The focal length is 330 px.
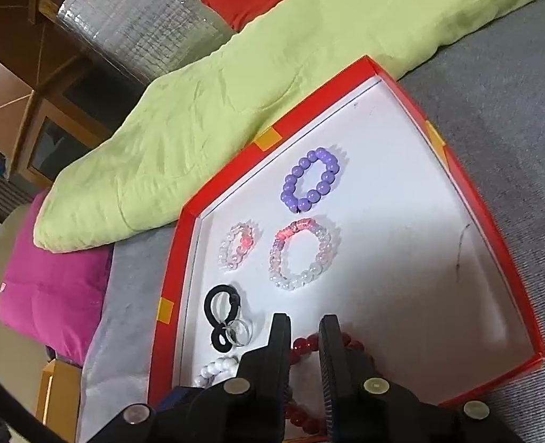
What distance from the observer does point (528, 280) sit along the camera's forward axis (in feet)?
0.365

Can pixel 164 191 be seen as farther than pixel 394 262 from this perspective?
Yes

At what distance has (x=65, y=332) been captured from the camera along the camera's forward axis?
1.601 ft

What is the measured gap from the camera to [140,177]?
406 mm

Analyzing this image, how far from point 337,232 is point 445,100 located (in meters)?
0.132

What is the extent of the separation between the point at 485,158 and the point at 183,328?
0.281m

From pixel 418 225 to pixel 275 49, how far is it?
25.8cm

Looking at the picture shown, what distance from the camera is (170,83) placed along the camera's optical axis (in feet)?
1.979

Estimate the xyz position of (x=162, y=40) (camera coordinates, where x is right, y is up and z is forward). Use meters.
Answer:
(-0.339, 0.542, 0.830)

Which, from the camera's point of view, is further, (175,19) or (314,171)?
(175,19)

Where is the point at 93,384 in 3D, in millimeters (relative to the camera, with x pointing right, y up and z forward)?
(-288, -248, 409)

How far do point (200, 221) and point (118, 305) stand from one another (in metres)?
0.226

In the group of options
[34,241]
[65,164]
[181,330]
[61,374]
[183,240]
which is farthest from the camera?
[65,164]

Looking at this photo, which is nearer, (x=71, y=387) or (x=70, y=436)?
(x=70, y=436)

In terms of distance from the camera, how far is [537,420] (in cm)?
7.6

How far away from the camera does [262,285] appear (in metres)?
0.236

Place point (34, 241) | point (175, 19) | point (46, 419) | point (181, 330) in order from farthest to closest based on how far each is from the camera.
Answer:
point (175, 19) → point (34, 241) → point (46, 419) → point (181, 330)

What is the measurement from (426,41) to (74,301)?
25.61 inches

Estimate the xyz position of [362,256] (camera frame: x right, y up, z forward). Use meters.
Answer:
(0.052, -0.020, 0.185)

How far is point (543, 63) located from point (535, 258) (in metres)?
0.159

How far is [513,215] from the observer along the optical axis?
131 mm

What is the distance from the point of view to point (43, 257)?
0.545 meters

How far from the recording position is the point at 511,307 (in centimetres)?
11.0
